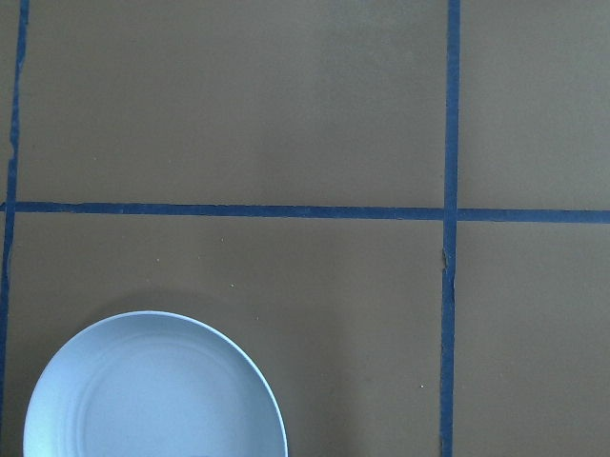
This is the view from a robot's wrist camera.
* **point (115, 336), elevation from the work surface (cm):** 2
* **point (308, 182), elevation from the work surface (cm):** 0
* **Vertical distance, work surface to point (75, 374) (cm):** 2
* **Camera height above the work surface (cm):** 38
